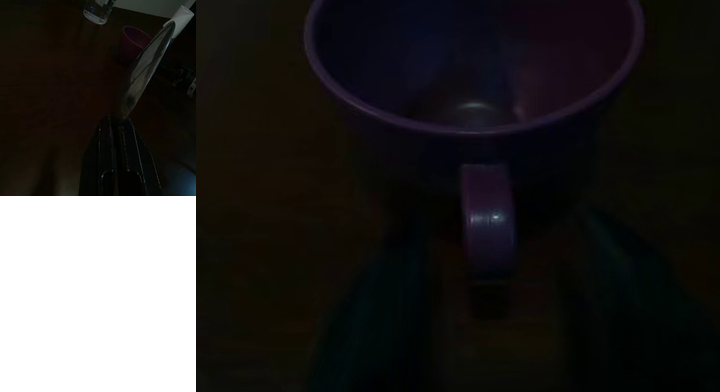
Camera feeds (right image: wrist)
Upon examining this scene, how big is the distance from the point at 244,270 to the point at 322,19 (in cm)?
10.2

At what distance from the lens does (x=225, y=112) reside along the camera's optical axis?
23.2 centimetres

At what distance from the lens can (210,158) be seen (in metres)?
0.214

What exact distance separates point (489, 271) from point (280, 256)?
0.115m

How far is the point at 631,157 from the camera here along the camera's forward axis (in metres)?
0.202

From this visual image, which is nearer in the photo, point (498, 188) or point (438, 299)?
point (498, 188)

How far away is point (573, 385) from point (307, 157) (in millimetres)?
142

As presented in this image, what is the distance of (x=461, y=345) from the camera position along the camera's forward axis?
0.158m

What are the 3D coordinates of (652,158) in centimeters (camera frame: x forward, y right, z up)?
(20.1, 8.4, 1.6)

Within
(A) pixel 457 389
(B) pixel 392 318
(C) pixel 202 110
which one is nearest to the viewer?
(B) pixel 392 318

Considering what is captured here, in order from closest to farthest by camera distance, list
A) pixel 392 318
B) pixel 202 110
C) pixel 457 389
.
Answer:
pixel 392 318, pixel 457 389, pixel 202 110

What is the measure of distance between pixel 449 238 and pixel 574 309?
59mm

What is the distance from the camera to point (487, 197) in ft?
0.334

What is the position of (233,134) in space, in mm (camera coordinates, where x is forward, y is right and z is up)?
(223, -109, 30)

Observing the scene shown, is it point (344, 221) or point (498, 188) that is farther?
point (344, 221)

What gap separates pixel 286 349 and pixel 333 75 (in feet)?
0.307

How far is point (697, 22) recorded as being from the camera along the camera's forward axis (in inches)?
9.92

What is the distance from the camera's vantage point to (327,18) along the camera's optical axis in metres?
0.139

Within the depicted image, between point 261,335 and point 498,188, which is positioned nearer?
point 498,188

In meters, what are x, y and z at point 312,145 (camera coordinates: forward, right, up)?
(0.171, -0.054, 0.019)

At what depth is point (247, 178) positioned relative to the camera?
0.206 metres

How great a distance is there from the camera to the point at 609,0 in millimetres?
137

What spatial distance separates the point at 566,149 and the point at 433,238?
4.5cm
